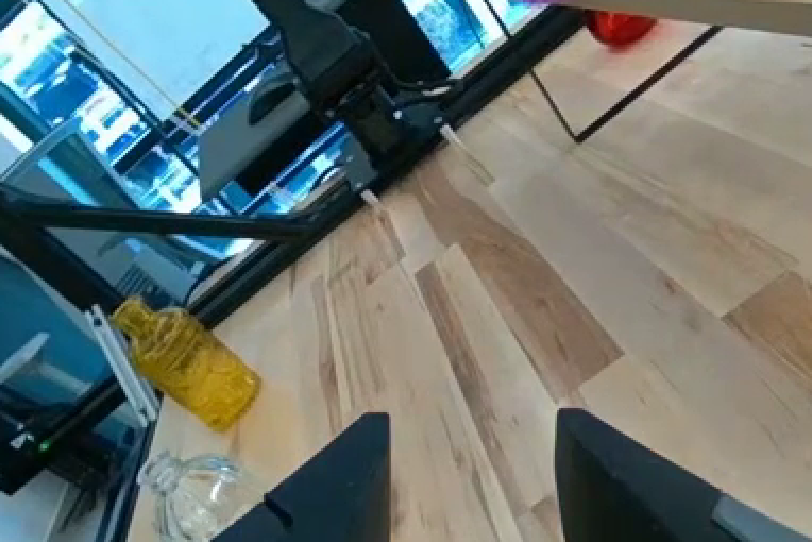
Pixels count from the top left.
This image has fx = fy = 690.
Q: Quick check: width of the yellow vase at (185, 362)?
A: approximately 6.1cm
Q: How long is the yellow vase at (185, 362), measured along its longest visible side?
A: approximately 13.4cm
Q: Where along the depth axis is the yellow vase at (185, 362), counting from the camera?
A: approximately 56.8cm
